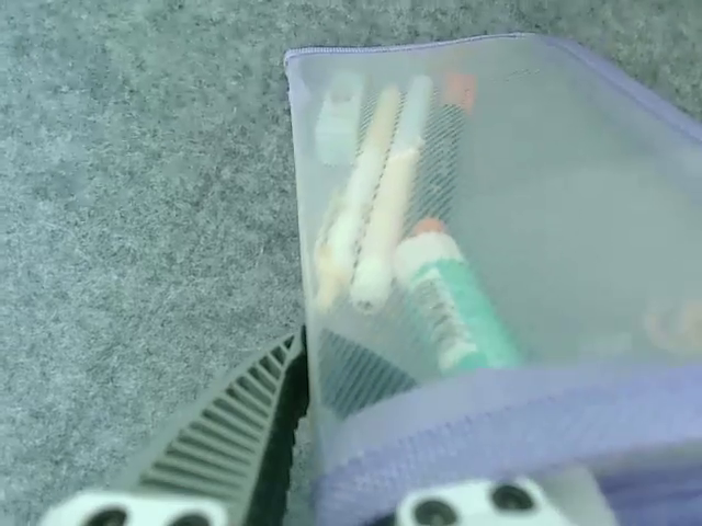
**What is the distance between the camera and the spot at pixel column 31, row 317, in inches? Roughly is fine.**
9

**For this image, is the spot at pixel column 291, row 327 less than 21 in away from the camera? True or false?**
True

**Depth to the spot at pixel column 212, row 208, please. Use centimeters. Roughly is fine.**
24

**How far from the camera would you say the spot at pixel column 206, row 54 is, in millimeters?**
228

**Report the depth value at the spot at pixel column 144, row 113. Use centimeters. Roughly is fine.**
23

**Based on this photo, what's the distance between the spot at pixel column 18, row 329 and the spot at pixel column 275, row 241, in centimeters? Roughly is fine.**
13

